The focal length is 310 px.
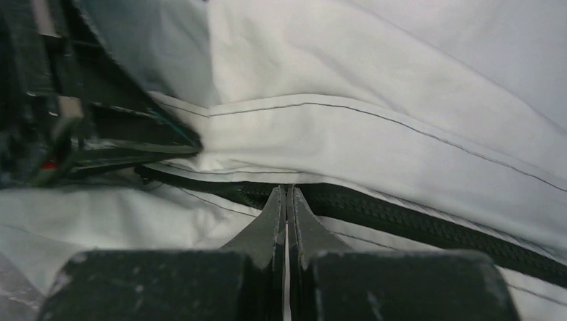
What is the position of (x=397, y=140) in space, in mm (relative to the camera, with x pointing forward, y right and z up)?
(159, 59, 10)

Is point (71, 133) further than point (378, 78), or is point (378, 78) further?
point (378, 78)

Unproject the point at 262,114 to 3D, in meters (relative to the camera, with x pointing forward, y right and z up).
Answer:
(0.182, -0.012, 0.027)

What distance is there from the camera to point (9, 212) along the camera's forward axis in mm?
188

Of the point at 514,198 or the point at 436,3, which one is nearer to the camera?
the point at 514,198

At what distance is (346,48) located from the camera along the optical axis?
16.8 centimetres

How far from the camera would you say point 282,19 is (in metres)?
0.172

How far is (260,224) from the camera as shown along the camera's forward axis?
9.9 centimetres

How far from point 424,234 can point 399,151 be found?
0.140 feet

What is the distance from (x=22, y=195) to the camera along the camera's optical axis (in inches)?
7.49

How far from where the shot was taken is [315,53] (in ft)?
0.559

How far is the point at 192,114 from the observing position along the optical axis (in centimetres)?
20.4

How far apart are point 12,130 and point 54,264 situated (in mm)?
89

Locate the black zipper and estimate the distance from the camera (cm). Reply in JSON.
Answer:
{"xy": [420, 224], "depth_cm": 15.4}

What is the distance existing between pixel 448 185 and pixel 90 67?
0.197m

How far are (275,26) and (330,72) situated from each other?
4.0 centimetres

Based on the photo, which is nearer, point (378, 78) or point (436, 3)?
point (378, 78)

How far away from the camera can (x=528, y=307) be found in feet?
0.486
